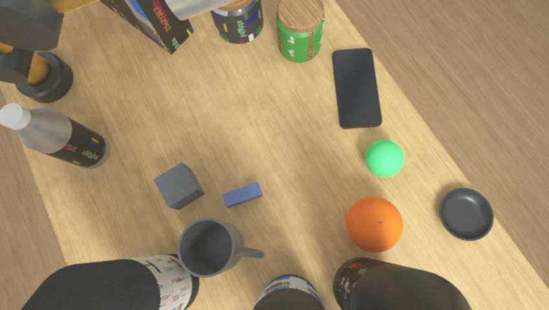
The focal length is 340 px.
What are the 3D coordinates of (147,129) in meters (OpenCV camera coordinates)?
(-0.217, -0.044, 0.577)

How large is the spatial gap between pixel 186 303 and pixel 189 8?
377 mm

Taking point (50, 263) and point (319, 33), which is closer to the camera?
point (319, 33)

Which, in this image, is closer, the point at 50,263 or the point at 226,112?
the point at 226,112

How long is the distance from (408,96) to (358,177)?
0.87 m

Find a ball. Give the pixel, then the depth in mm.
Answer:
(384, 158), 486 mm

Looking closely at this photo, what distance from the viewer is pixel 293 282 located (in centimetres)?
40.5

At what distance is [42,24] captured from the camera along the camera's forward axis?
267 millimetres

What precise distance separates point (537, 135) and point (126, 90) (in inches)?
53.61

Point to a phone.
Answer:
[356,88]

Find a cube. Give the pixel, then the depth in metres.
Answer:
(179,186), 0.499 metres

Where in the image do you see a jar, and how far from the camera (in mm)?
[300, 28], 497 mm

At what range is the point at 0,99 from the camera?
137.3 cm

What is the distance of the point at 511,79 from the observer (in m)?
1.28

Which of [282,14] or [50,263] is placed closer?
[282,14]

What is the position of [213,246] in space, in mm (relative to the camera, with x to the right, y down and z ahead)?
(-93, 140, 519)

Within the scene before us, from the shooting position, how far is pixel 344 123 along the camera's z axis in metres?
0.55

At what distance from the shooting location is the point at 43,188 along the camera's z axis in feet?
1.84

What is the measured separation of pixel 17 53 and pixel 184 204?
0.33 meters

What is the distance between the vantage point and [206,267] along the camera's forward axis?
1.646 ft

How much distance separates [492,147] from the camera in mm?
1218
